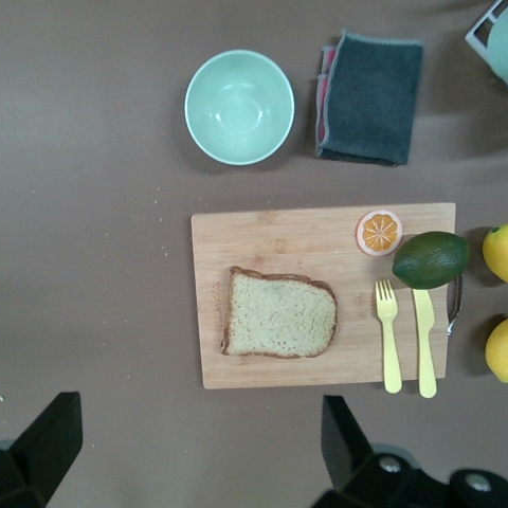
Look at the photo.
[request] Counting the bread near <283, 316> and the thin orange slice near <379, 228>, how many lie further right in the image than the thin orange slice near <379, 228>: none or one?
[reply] none
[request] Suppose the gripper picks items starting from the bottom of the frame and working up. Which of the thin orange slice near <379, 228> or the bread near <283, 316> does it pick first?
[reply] the bread
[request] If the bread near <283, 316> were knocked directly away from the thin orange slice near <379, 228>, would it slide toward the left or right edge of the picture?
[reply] left
